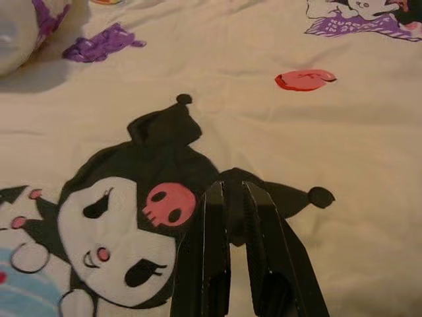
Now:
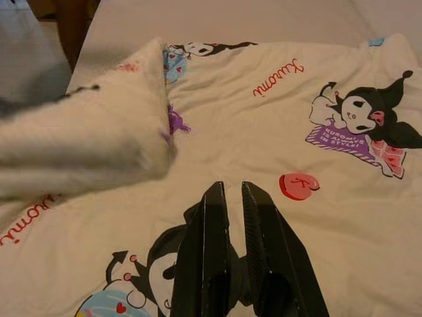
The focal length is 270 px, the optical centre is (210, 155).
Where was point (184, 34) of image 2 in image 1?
out of view
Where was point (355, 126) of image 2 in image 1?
[370, 14]
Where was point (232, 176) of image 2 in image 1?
[206, 83]
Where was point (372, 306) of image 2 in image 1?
out of view
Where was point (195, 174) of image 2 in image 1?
[150, 85]
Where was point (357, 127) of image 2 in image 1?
[373, 15]
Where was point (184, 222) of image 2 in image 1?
[128, 139]
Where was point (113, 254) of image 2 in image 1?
[1, 192]
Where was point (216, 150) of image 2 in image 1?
[181, 59]
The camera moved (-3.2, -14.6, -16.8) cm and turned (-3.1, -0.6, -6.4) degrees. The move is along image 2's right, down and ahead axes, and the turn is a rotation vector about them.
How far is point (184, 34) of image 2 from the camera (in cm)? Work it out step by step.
Same point in image 1: out of view, so can't triangulate
Estimated depth ≈ 76.4 cm
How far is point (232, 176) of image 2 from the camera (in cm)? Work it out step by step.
Same point in image 1: (206, 83)
Lens distortion: small
Corrected for the turn = (206, 83) rotated by (3.1, 0.6, 6.4) degrees = (218, 67)
Parallax in y = 67 − 176 = -109 px
Pixels from centre = 67 − 155 = -88 px
Depth = (focal length × move down − pixels from centre × move ahead) / parallax = (270 × (-14.6) − (-88) × (-16.8)) / (-109) = (-3942 − 1478.4) / (-109) = -5420.4 / (-109) = 49.7 cm
